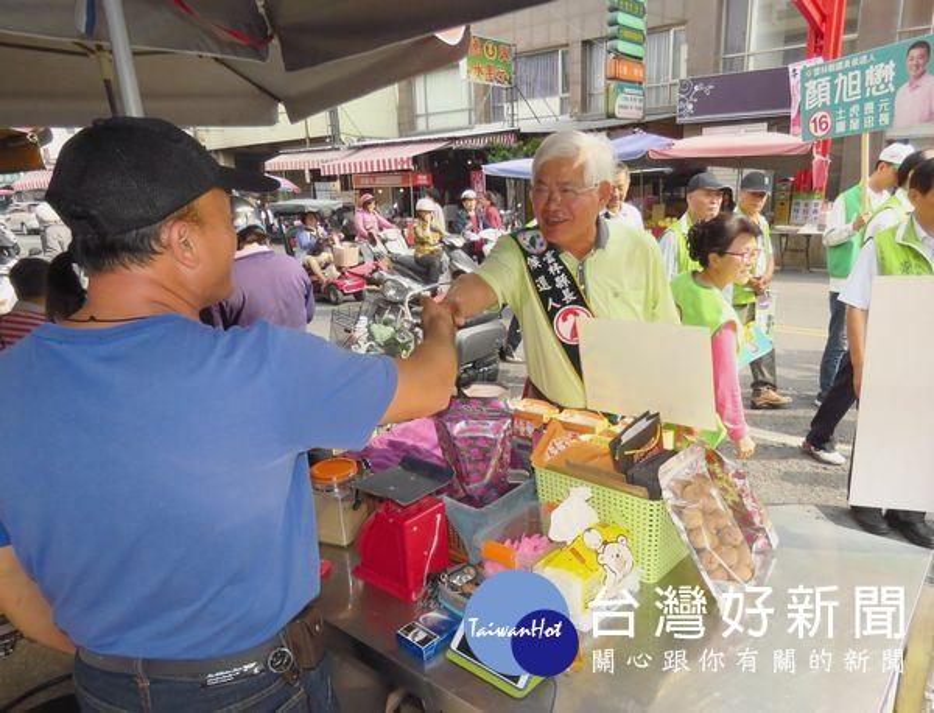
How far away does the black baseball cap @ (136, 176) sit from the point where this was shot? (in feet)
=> 3.5
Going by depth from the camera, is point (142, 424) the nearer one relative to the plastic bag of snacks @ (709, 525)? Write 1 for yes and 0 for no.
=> 1
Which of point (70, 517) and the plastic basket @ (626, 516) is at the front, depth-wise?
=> point (70, 517)
